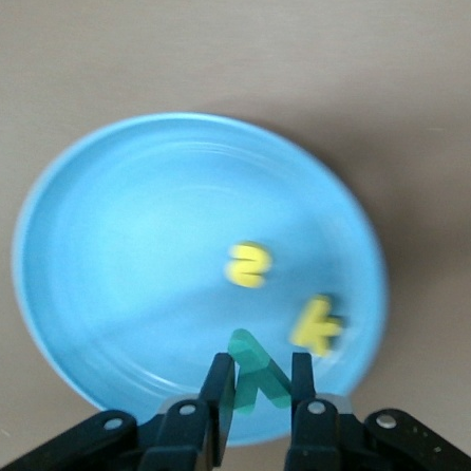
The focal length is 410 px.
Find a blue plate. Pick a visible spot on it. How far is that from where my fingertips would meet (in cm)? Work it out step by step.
Where the fingertips would meet: at (261, 376), depth ~ 16.4 cm
Blue plate: at (130, 225), depth ~ 22.8 cm
Ahead = object depth - fingertip depth = 22.8 - 16.4 = 6.4 cm
Right of the fingertips ~ -7.7 cm
Down from the fingertips ~ -6.0 cm
Straight-line distance = sqrt(ahead**2 + right**2 + down**2) = sqrt(6.4**2 + (-7.7)**2 + (-6.0)**2) = 11.7 cm
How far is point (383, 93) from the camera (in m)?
0.205
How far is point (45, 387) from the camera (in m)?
0.276
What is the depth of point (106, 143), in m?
0.199
